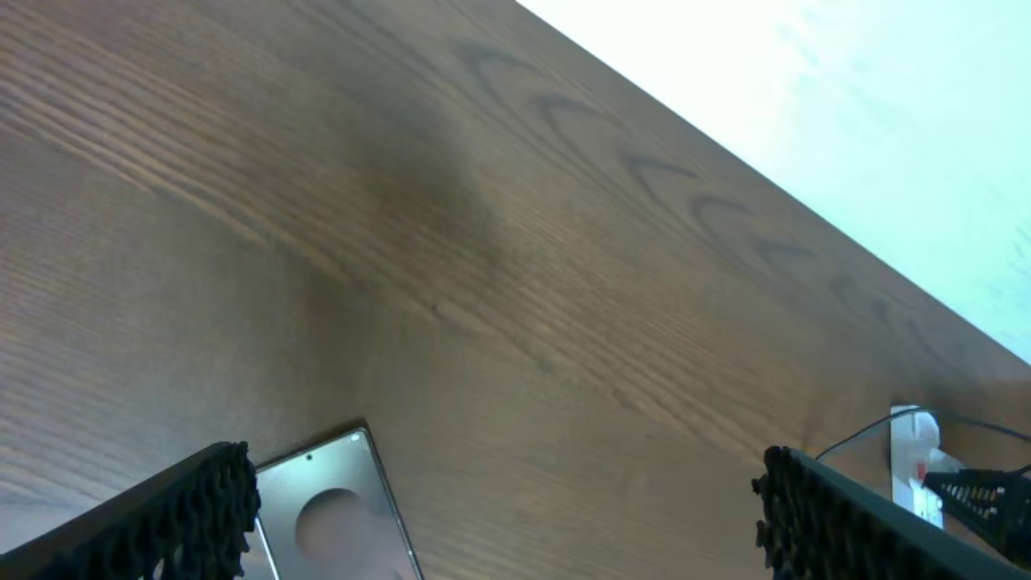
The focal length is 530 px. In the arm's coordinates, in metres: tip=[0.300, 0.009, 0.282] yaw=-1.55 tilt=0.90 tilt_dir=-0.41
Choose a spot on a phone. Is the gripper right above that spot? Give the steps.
Phone: at (331, 526)
Spot straight below the gripper: (308, 468)
Offset right in the picture ~ 0.019 m
Offset up in the picture ~ -0.035 m
Picture right, in the arm's axes = (cos(yaw), sin(yaw)) = (cos(-1.55), sin(-1.55)) = (0.021, -1.000)
Picture up, in the arm's axes = (-sin(yaw), cos(yaw)) = (1.000, 0.021)
Move = offset right * picture right + offset up * picture up = 0.019 * (0.021, -1.000) + (-0.035) * (1.000, 0.021) = (-0.035, -0.020) m
New position = tip + move = (0.300, 0.009) + (-0.035, -0.020) = (0.265, -0.011) m
Length of the move = sqrt((-0.035)**2 + (-0.020)**2) = 0.040 m
Lined up (within 0.02 m)? 0.040 >= 0.02, so no
